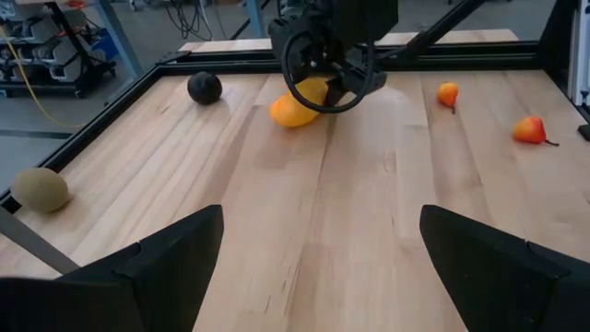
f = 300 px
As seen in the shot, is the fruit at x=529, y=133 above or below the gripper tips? Above.
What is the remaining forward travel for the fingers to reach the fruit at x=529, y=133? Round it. 26 cm.
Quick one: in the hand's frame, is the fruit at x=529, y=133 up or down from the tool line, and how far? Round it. Down 3 cm.
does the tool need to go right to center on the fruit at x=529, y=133 Yes.
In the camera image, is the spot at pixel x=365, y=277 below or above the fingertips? Below.
